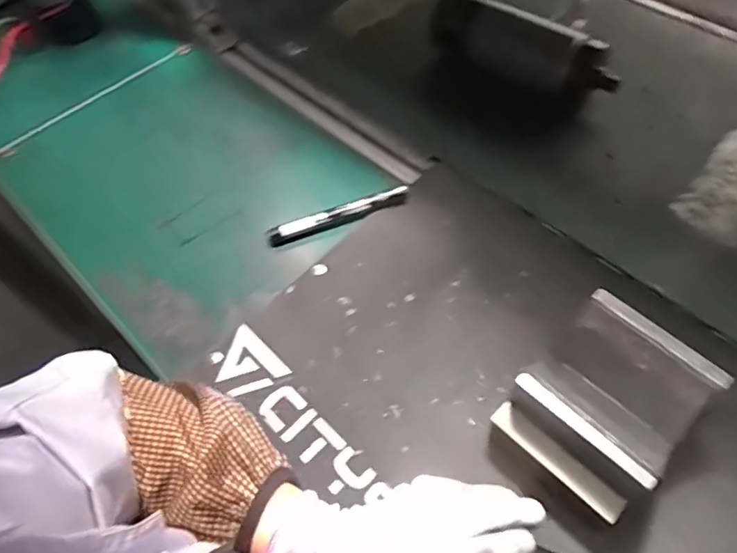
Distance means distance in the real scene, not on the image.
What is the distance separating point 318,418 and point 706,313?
344 mm

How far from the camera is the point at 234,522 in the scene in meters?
0.35

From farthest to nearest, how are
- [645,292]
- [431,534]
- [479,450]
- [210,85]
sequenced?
[210,85] → [645,292] → [479,450] → [431,534]

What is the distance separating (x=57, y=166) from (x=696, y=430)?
73.2 cm

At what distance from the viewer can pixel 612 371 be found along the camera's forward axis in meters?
0.37

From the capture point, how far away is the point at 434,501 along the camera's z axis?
0.35m

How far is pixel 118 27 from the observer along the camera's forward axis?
81.3 cm

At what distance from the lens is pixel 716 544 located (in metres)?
0.35

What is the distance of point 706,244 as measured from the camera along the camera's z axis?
1.602 feet

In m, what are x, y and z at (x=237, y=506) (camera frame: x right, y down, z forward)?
(-0.084, 0.148, 0.355)

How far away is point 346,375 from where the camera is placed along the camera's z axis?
1.518ft

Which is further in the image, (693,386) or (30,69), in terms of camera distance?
(30,69)

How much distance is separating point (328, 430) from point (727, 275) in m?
0.38

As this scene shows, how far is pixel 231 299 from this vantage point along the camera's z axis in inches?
20.72

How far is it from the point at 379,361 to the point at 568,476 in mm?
175

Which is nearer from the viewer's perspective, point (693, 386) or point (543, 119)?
point (693, 386)

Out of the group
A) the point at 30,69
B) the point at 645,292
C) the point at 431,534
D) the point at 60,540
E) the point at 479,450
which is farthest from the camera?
the point at 30,69

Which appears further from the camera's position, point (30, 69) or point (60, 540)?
point (30, 69)

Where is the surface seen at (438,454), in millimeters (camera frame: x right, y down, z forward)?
(55, 139, 418)

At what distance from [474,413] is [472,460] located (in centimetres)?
3.7

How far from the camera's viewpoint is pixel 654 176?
539mm

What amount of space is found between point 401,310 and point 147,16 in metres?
0.64

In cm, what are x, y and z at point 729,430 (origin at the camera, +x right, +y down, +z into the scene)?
(27.0, 11.5, 38.5)
